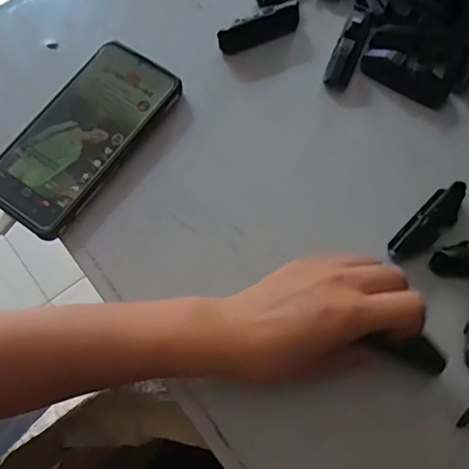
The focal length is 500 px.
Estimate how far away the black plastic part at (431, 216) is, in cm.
36.2
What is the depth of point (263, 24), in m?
0.405
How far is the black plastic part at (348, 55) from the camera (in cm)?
40.1
